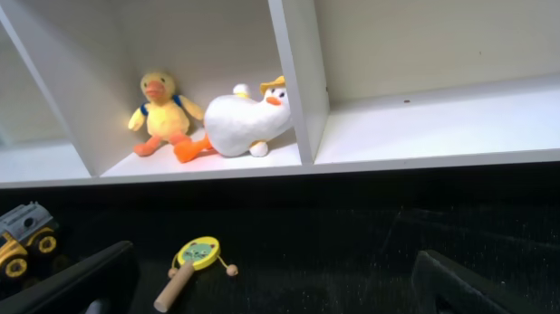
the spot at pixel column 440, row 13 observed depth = 15.6 inches
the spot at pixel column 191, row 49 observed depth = 18.3 inches
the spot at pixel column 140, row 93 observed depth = 19.8 inches
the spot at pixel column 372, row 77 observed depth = 17.8 inches
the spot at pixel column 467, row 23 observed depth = 15.6 inches
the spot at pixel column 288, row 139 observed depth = 14.7 inches
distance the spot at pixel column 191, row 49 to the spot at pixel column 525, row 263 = 19.1 inches
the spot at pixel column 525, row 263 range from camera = 10.0 inches
